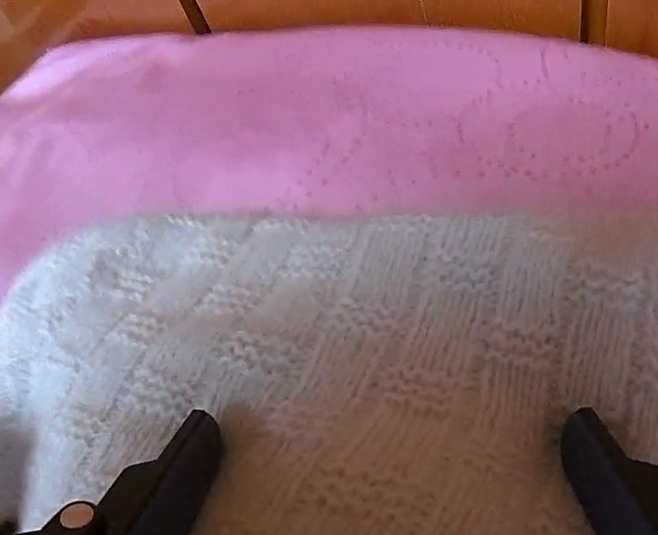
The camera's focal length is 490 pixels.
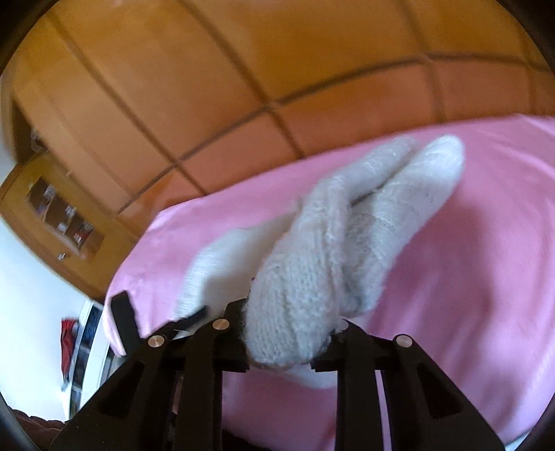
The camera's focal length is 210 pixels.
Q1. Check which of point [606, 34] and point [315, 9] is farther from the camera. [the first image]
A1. point [315, 9]

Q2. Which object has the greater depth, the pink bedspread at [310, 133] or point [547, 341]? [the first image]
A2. the pink bedspread at [310, 133]

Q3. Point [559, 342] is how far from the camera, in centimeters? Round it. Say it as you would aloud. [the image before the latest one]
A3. eleven centimetres

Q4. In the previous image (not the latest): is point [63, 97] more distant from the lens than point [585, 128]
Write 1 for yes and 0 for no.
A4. 1

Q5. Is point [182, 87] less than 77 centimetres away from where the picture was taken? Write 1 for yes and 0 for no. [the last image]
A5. 1

